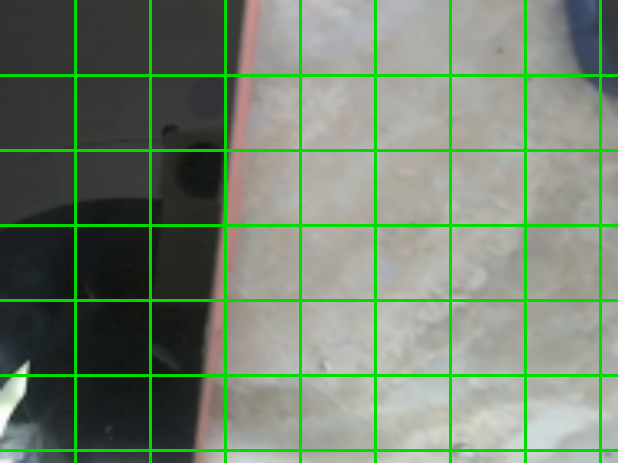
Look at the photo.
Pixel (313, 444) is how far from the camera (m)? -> 0.144 meters
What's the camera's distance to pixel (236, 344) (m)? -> 0.139 meters
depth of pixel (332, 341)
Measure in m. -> 0.143 meters
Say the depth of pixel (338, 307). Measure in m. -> 0.143 meters
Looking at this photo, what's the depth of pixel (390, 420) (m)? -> 0.146 meters
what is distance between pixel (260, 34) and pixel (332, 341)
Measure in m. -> 0.065 meters
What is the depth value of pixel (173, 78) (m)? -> 0.127 meters
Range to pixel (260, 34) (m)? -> 0.135 meters
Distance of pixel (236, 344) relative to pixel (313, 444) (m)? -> 0.027 meters
